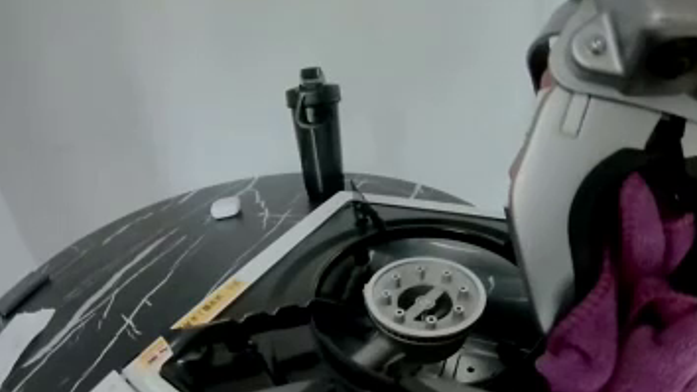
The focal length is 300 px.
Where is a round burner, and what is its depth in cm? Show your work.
Position in the image: (430, 298)
Opposite edges: (365, 301), (485, 301)
Apparent size = 485 - 365 = 120 px
Real size ≈ 6.7 cm
Depth = focal length × real size / apparent size = 300 × 6.7 / 120 = 16.8 cm
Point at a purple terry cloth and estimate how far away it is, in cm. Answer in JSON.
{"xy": [627, 359], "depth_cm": 6.7}
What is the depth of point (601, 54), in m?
0.065
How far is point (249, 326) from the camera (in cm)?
13.2
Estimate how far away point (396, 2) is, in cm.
72.5
